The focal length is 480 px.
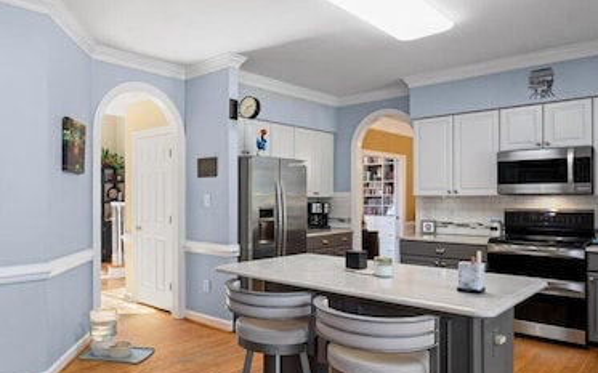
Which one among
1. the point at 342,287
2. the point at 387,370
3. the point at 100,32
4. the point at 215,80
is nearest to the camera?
the point at 387,370

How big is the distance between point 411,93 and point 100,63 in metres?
3.40

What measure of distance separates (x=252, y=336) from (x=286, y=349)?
7.1 inches

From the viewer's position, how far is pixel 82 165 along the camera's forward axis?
3.85 meters

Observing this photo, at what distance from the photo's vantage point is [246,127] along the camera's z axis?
209 inches

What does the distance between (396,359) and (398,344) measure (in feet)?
0.62

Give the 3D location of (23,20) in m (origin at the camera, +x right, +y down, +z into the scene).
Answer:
(-1.85, -1.12, 3.06)

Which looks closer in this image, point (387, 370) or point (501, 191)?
point (387, 370)

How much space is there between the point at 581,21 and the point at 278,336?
3519 mm

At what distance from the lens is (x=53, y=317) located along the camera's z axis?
3309 mm

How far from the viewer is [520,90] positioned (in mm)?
5097

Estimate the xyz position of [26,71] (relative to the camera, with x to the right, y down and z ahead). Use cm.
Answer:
(-184, -78, 306)

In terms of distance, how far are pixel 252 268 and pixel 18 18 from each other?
7.43ft

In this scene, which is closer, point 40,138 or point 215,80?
point 40,138

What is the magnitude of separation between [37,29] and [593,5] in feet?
12.8

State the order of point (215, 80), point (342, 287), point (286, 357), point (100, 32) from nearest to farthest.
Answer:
point (342, 287) < point (286, 357) < point (100, 32) < point (215, 80)

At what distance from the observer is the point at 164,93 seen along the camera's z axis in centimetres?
482

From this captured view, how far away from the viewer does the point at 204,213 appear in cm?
486

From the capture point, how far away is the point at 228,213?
15.3 ft

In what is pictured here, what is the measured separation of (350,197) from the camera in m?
6.53

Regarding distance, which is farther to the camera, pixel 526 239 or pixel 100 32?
pixel 526 239

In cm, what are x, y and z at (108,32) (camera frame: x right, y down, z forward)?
(-159, -127, 388)

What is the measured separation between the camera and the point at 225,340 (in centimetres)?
430
